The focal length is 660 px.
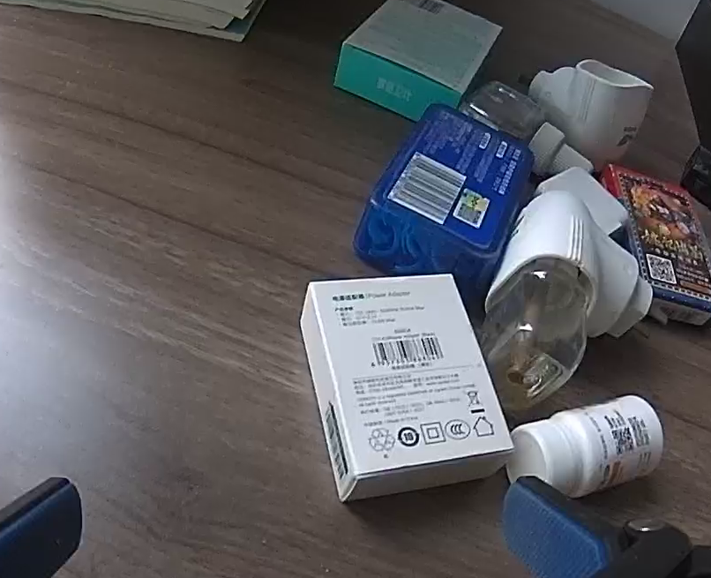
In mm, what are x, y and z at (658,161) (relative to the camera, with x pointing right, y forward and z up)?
(197, 390, 84)

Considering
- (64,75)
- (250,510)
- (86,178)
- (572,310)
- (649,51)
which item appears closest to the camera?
(250,510)

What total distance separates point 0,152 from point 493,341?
0.773ft

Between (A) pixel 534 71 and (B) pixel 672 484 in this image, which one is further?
(A) pixel 534 71

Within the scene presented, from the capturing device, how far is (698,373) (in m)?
0.29

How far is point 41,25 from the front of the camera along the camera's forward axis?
342 mm

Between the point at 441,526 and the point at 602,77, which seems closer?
the point at 441,526

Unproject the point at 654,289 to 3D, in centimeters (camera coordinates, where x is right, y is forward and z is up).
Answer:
(14.1, 28.9, 0.1)

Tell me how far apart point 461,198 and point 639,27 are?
39.1 cm

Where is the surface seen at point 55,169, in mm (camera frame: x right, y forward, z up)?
(-135, 274, 56)

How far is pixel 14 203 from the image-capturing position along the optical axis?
25.8 centimetres

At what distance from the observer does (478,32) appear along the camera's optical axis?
37.0cm

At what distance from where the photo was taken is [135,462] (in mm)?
204

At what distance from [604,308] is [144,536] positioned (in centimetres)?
19.2

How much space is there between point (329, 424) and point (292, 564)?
4.8 centimetres

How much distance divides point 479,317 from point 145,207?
14.9cm

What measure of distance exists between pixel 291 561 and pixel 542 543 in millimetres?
104

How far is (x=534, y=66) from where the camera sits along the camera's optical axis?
423 millimetres

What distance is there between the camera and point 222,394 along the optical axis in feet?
0.75

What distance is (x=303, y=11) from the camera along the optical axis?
1.312 ft

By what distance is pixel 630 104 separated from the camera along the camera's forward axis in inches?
12.66

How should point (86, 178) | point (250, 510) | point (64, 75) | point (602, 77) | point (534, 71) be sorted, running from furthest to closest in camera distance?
point (534, 71) > point (602, 77) > point (64, 75) > point (86, 178) > point (250, 510)

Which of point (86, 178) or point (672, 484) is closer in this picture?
point (672, 484)
